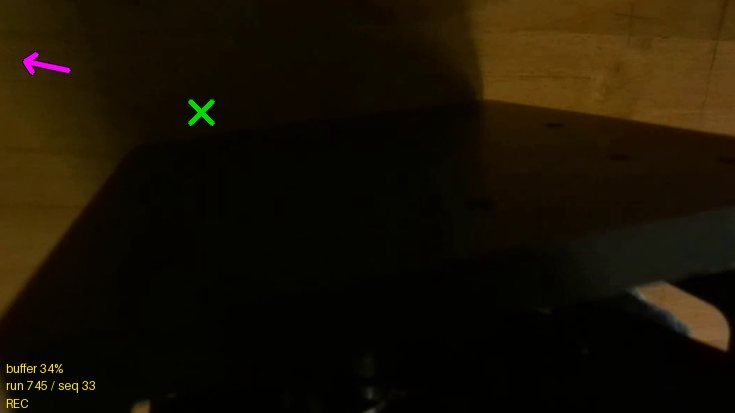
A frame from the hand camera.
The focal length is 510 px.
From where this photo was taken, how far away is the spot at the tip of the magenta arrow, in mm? Approximately 156 mm.
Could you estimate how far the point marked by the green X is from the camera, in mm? The camera is 177 mm from the point marked by the green X.
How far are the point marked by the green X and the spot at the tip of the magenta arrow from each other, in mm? roughly 55 mm
